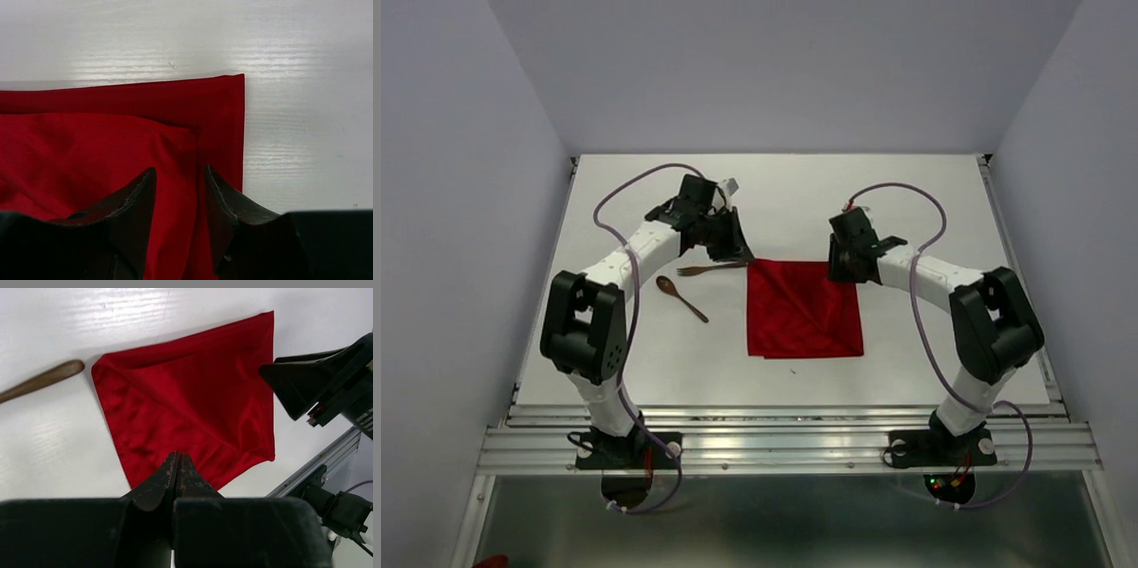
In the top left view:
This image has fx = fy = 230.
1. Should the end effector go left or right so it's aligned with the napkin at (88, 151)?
Looks like left.
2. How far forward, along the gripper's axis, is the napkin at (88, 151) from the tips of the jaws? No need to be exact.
Around 1 in to go.
